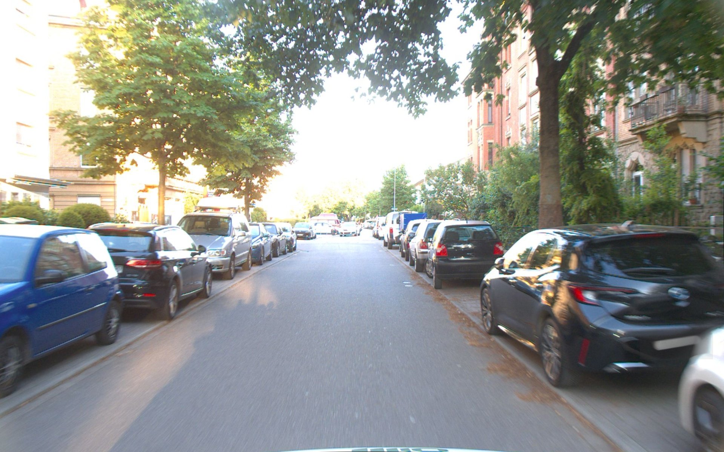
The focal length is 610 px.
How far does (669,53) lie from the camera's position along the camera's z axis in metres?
6.90

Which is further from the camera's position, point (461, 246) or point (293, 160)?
point (293, 160)

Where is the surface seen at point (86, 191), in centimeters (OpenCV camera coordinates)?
(-2056, -215, 4439)

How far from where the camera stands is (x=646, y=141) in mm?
19515

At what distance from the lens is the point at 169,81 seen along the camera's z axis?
15755mm

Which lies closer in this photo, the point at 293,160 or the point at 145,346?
the point at 145,346

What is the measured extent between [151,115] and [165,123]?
784 mm

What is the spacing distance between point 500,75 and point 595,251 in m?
8.01

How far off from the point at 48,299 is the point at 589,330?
515 cm

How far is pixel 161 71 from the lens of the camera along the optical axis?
15.0m

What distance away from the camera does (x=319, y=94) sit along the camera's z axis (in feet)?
45.4

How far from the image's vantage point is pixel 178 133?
17.5 meters

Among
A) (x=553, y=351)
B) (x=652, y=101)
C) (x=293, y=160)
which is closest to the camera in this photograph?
(x=553, y=351)

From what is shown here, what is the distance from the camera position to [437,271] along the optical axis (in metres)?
13.4

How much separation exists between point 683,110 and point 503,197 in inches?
259

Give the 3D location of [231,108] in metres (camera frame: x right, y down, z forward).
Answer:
(-3.88, -3.08, 17.31)

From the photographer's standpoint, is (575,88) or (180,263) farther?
(575,88)

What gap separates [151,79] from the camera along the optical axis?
15012 millimetres

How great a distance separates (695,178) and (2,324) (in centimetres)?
1930

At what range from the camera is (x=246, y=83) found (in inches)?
569

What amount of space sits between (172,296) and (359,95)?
18.2ft

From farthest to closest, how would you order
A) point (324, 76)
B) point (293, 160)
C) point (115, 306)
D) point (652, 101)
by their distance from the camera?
1. point (293, 160)
2. point (652, 101)
3. point (324, 76)
4. point (115, 306)

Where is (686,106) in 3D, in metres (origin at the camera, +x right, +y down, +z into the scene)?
(11.20, -3.90, 21.42)
